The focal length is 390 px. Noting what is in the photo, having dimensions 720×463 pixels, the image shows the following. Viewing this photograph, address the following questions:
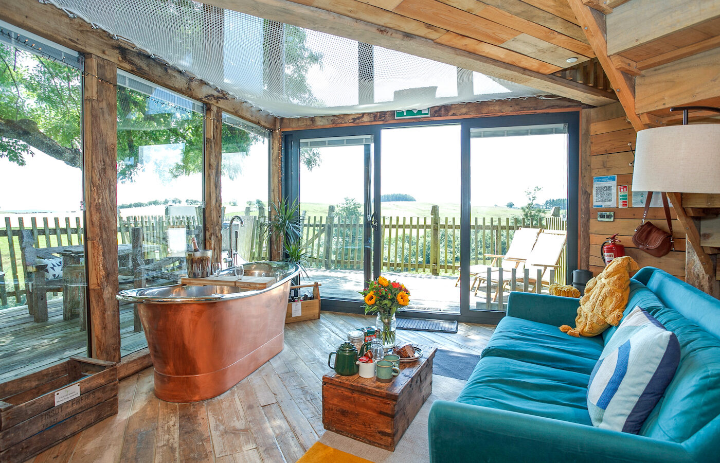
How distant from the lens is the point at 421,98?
3906 millimetres

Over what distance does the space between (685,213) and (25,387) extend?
3.97 meters

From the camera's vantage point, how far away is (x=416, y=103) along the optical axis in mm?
4117

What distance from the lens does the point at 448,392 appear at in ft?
8.79

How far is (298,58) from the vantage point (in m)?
2.90

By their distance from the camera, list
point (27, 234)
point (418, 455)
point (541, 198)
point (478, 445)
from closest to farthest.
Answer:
point (478, 445)
point (418, 455)
point (27, 234)
point (541, 198)

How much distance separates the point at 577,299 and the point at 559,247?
58.2 inches

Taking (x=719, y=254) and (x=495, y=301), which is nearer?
(x=719, y=254)

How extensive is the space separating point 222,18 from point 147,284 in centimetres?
210

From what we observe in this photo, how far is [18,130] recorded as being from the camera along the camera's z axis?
2.27 metres

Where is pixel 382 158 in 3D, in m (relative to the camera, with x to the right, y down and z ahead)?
(0.27, -0.89, 4.73)

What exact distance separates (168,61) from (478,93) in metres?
2.79

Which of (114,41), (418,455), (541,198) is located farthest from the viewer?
(541,198)

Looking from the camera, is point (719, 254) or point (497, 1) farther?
point (719, 254)

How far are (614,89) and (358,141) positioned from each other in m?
3.03

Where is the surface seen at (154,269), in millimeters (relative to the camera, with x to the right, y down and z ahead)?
(-1715, 315, 3256)

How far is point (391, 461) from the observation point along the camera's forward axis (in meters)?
1.92

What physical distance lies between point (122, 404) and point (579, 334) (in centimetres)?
299

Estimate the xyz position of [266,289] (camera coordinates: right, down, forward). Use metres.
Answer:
(-0.69, 0.43, 2.89)

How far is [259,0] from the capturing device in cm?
194

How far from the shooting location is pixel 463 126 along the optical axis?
4.38m

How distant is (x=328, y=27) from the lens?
87.6 inches
